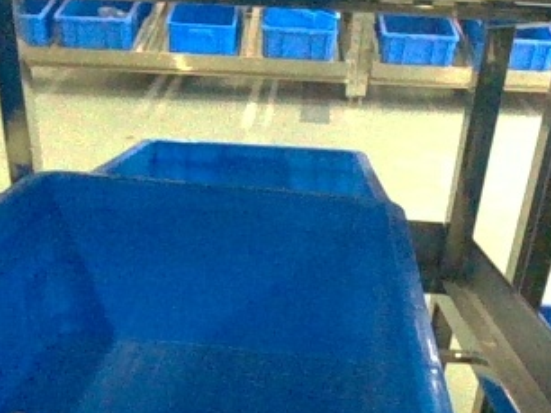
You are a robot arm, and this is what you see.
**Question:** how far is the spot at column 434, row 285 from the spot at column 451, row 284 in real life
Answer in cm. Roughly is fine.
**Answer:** 2 cm

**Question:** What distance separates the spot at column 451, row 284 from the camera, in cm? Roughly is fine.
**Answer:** 102 cm

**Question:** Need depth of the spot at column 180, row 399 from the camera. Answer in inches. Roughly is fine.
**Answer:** 24 in

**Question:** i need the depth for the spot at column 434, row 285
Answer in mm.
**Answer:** 1023 mm

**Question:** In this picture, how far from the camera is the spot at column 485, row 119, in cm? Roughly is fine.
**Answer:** 101 cm

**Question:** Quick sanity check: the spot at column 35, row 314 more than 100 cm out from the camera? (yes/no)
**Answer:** no

